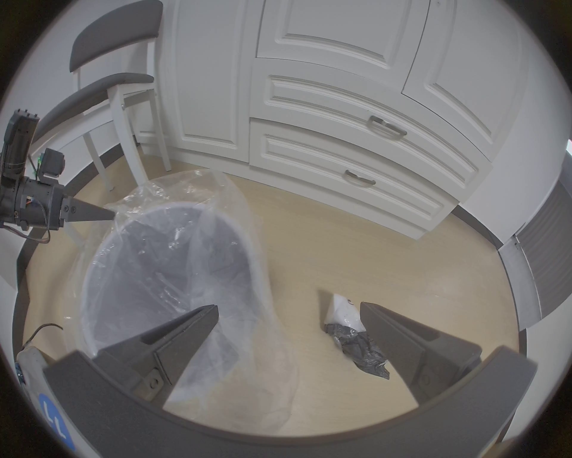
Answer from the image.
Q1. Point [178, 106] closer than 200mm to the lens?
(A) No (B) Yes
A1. (A)

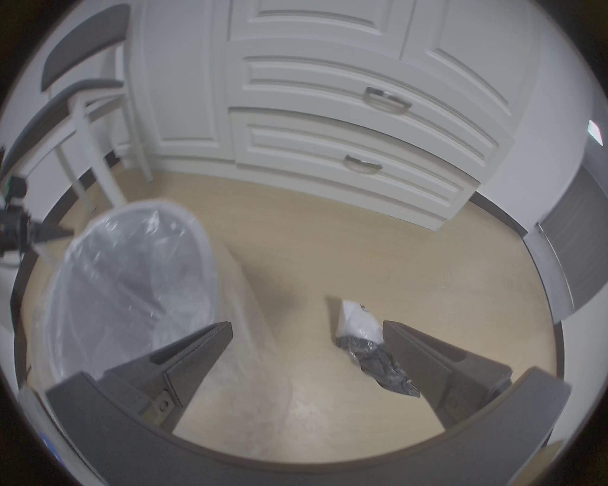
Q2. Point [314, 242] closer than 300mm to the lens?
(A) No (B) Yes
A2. (A)

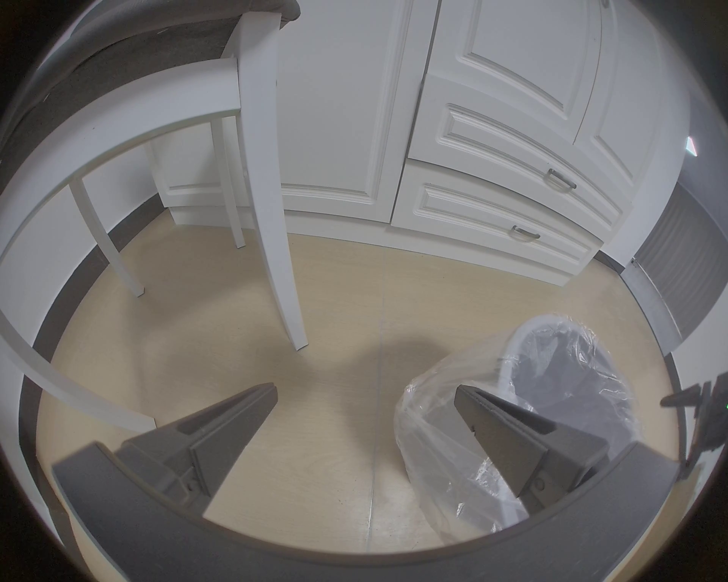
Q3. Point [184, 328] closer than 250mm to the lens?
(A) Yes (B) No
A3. (B)

